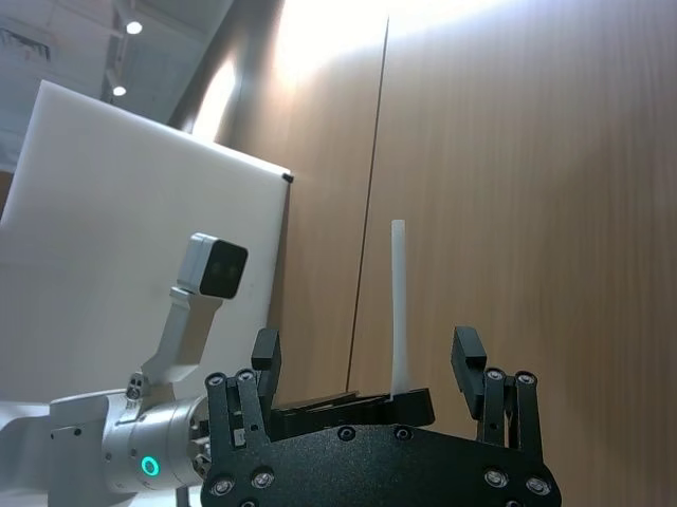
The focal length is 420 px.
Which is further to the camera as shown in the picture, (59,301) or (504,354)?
(59,301)

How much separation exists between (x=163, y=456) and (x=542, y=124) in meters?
0.491

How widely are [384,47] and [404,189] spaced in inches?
13.33

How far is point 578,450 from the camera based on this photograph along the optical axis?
37.2 centimetres

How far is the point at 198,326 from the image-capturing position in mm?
296

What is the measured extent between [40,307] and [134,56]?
12.306 feet

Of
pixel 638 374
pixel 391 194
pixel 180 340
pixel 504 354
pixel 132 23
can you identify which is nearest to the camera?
pixel 180 340

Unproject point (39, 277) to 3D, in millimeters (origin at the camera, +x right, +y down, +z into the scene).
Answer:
(-534, 43, 731)

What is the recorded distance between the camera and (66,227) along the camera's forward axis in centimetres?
75.5

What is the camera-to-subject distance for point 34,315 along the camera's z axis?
72.3 cm

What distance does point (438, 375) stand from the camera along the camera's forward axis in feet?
1.757

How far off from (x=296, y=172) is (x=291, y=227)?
0.152 m

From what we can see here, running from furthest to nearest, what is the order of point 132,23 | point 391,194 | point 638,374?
1. point 132,23
2. point 391,194
3. point 638,374

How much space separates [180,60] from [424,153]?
12.708 ft

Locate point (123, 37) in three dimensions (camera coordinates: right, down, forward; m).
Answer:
(-1.842, -1.834, 3.487)

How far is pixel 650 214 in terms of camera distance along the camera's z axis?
36.0cm

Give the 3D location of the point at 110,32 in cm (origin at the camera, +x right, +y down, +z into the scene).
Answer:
(-192.4, -185.5, 344.2)

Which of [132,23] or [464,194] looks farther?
[132,23]

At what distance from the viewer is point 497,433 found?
13.3 centimetres

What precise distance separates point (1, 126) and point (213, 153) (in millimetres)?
4615

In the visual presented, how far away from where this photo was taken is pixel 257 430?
0.138m

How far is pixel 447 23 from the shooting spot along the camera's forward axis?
66.2 centimetres
